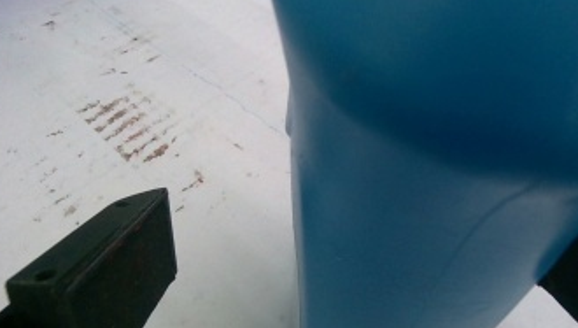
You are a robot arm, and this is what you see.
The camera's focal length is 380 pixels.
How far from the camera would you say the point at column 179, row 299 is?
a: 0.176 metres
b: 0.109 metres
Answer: a
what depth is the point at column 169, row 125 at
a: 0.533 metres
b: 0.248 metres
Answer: b
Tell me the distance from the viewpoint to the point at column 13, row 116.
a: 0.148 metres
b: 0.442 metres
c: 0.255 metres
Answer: c
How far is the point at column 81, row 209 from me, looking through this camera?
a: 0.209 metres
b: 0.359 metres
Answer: a
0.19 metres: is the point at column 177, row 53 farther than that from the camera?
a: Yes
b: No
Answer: a
